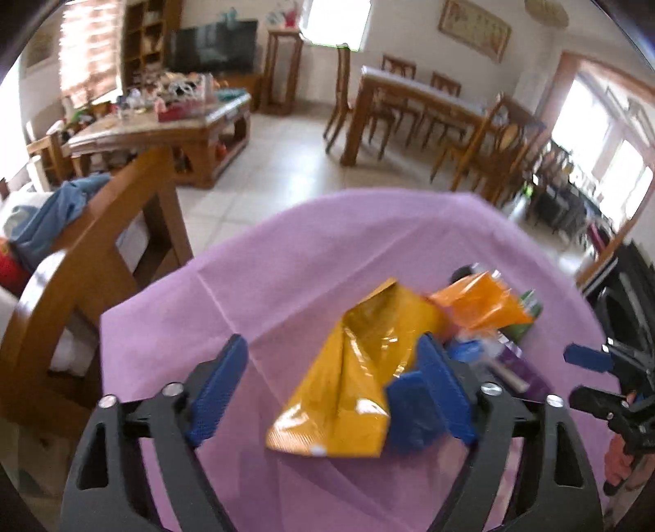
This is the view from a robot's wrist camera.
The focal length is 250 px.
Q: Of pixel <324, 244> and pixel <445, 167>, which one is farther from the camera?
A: pixel <445, 167>
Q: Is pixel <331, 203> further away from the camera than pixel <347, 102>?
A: no
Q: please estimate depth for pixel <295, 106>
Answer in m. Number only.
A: 2.59
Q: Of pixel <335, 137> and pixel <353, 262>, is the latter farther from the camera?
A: no
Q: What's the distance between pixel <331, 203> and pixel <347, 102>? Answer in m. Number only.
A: 1.93
